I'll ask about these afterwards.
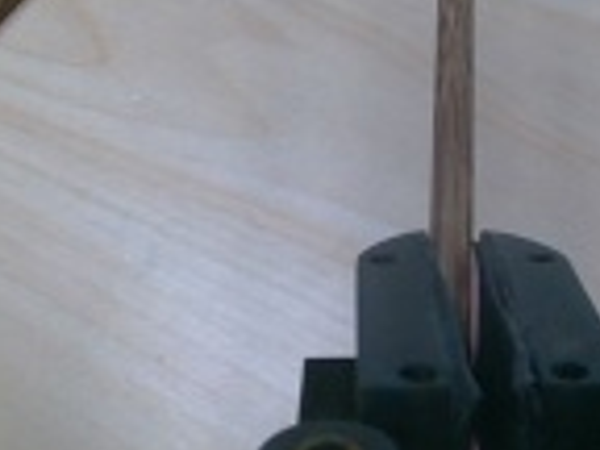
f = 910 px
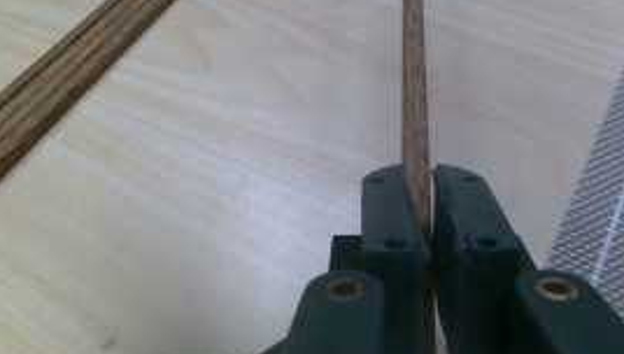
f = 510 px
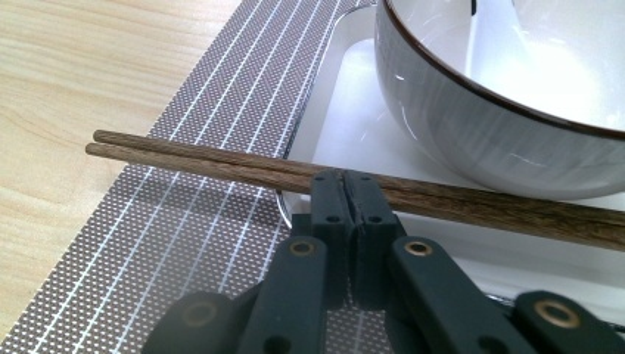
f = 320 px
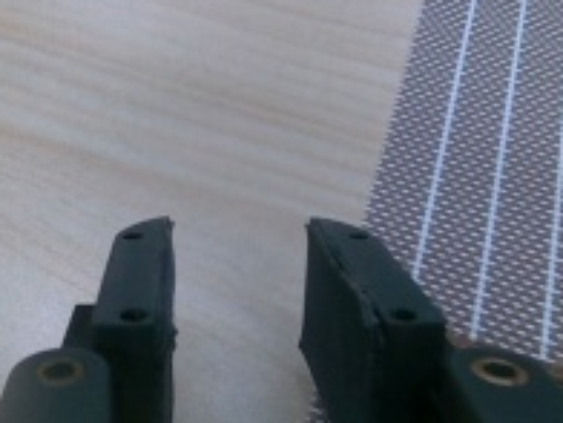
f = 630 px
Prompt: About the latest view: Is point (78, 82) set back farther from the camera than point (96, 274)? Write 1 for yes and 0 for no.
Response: 1

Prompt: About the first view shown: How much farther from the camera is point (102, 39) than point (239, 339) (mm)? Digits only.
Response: 44

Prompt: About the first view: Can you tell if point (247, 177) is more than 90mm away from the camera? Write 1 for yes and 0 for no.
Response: 1

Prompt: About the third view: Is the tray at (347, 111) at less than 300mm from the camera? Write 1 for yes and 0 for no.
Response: 1

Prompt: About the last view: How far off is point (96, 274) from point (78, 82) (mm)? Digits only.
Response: 54

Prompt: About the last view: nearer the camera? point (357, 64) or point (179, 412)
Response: point (179, 412)

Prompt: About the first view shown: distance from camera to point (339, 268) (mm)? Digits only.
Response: 154

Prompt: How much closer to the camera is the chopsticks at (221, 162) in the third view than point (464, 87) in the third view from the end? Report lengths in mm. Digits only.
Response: 52

